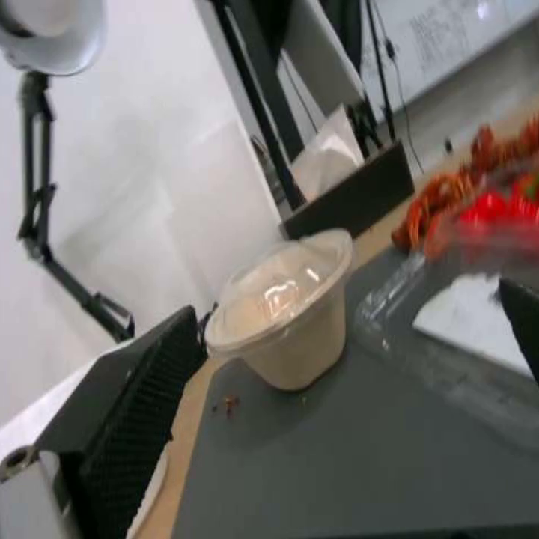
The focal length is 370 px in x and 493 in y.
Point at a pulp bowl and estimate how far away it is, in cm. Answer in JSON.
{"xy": [286, 323], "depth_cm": 25.0}
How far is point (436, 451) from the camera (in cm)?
18.4
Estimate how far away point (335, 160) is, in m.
0.618
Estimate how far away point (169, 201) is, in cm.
61.1
